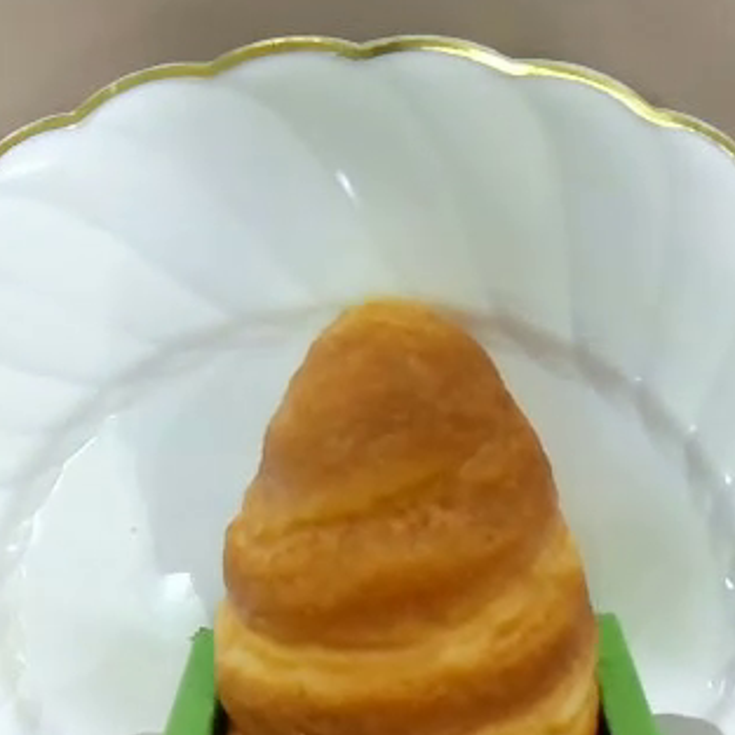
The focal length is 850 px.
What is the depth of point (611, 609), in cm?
14.4
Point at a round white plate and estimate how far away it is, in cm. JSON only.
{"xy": [85, 325], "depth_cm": 12.1}
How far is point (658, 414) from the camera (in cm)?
12.7
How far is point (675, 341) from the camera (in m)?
0.121
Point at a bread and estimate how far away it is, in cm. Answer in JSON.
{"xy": [409, 562], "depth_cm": 10.2}
